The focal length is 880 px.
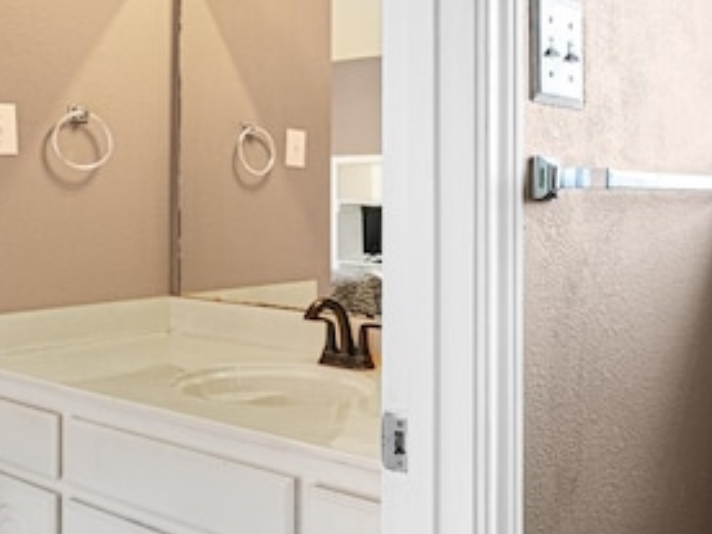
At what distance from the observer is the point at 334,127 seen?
215 cm

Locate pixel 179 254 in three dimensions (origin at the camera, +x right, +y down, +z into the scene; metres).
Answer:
(-0.49, -0.05, 2.64)

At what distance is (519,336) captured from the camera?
949 millimetres

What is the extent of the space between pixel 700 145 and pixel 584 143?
39cm

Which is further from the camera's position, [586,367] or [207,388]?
[207,388]

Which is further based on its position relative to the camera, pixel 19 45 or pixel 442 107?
pixel 19 45

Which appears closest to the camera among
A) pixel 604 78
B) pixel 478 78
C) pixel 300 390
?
pixel 478 78

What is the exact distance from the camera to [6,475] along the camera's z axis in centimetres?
218

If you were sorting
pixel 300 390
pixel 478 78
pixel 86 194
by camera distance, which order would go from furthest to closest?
pixel 86 194
pixel 300 390
pixel 478 78

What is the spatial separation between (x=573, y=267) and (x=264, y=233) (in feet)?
4.60

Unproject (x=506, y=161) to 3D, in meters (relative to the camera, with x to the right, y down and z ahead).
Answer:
(0.16, -0.11, 0.91)

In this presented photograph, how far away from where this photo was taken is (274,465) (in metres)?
1.52

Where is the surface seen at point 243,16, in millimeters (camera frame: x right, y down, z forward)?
(-296, -682, 2419)

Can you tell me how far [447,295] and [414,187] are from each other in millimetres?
121

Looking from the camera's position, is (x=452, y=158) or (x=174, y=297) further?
(x=174, y=297)

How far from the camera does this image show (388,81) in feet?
3.16

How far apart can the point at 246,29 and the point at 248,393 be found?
988 millimetres

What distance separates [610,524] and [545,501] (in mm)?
183

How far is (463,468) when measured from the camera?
94 centimetres

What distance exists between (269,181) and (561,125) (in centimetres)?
141

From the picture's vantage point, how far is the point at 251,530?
156 cm

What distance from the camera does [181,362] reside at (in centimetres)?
229

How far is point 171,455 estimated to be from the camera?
5.64ft
